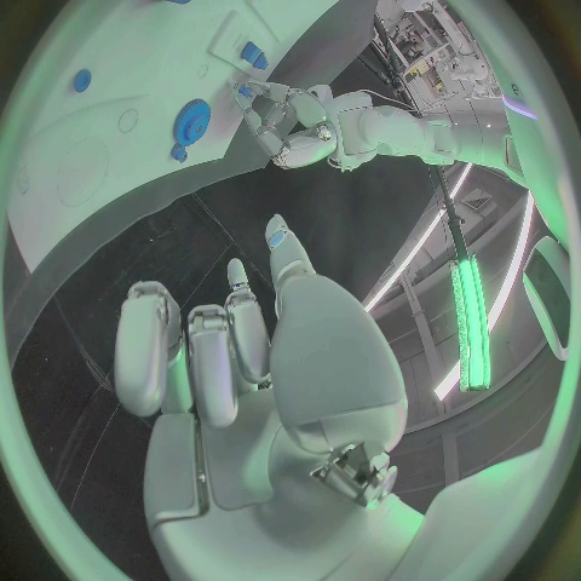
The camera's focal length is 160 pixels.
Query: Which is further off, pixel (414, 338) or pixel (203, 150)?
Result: pixel (414, 338)
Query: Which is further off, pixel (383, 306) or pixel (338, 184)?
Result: pixel (383, 306)
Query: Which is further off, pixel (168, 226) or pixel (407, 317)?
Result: pixel (407, 317)
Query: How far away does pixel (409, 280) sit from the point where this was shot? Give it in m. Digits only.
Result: 2.25
